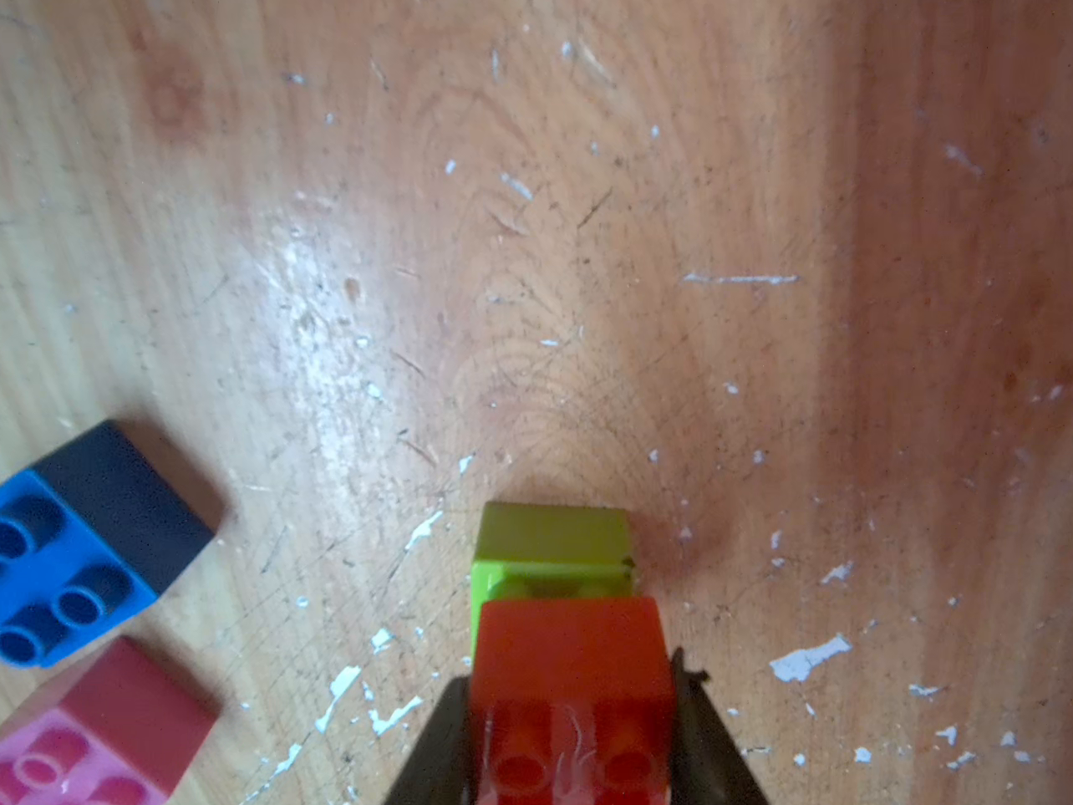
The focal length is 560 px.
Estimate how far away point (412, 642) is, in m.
0.136
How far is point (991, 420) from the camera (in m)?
0.120
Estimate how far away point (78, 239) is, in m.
0.104
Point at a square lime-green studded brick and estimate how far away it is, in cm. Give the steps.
Position in the image: (553, 552)
Opposite edges: (471, 573), (633, 573)
Size in pixels = 633 - 471 = 162 px
Actual size ≈ 3.1 cm
Depth = focal length × actual size / size in pixels = 560 × 3.1 / 162 = 10.7 cm
